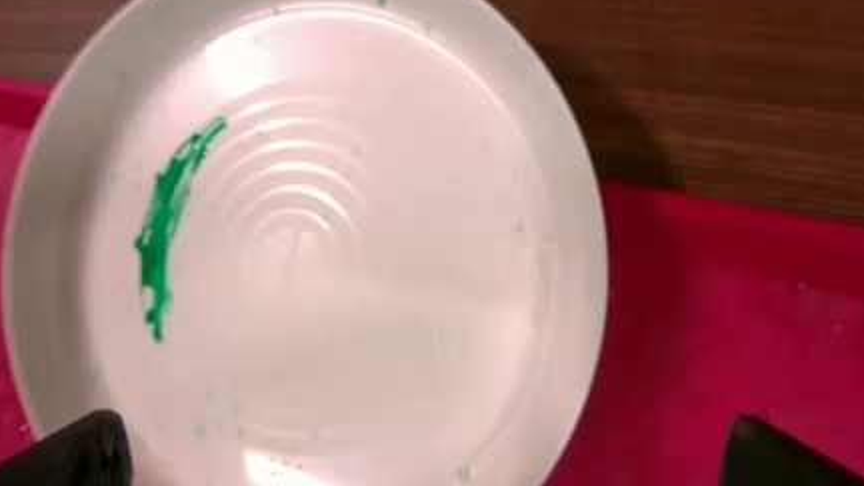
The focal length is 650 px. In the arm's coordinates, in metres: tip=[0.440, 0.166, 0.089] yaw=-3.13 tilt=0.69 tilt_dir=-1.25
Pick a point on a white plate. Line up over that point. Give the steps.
White plate: pixel (307, 269)
Spot straight below the gripper: (502, 403)
Gap right in the picture ≈ -0.066 m
Gap up in the picture ≈ 0.040 m
Picture right, in the arm's axes = (cos(yaw), sin(yaw)) = (cos(-3.13), sin(-3.13)) = (-1.000, -0.012)
Picture up, in the arm's axes = (-sin(yaw), cos(yaw)) = (0.012, -1.000)
Move = gap right · picture right + gap up · picture up = -0.066 · (-1.000, -0.012) + 0.040 · (0.012, -1.000) = (0.066, -0.039) m
New position = tip + move = (0.440, 0.166) + (0.066, -0.039) = (0.506, 0.127) m
Length of the move = √(0.066² + (-0.039)²) = 0.077 m
Lined up before moving (within 0.02 m)? 0.077 ≥ 0.02, so no
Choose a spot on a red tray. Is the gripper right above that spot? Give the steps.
Red tray: pixel (823, 327)
Spot straight below the gripper: (502, 403)
Gap right in the picture ≈ 0.085 m
Gap up in the picture ≈ 0.020 m
Picture right, in the arm's axes = (cos(yaw), sin(yaw)) = (cos(-3.13), sin(-3.13)) = (-1.000, -0.012)
Picture up, in the arm's axes = (-sin(yaw), cos(yaw)) = (0.012, -1.000)
Move = gap right · picture right + gap up · picture up = 0.085 · (-1.000, -0.012) + 0.020 · (0.012, -1.000) = (-0.085, -0.021) m
New position = tip + move = (0.440, 0.166) + (-0.085, -0.021) = (0.355, 0.145) m
Length of the move = √((-0.085)² + (-0.021)²) = 0.088 m
Lined up (within 0.02 m)? 0.088 ≥ 0.02, so no
